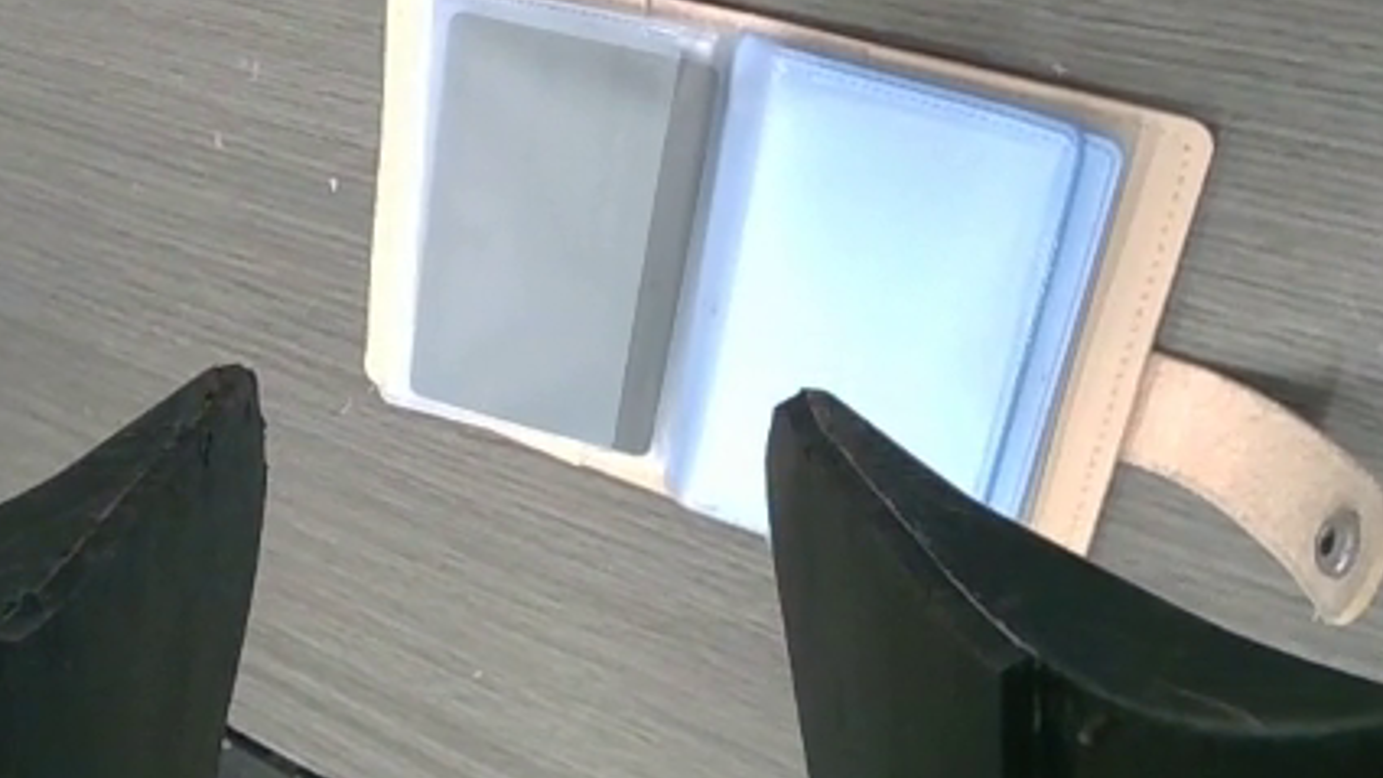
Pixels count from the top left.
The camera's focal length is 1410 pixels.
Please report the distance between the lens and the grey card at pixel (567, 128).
Its depth is about 27 centimeters.

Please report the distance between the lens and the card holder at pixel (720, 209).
Its depth is about 27 centimeters.

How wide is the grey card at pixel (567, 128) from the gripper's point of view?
Maybe 6 centimeters.

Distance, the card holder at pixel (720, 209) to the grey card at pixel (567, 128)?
About 3 centimeters apart.

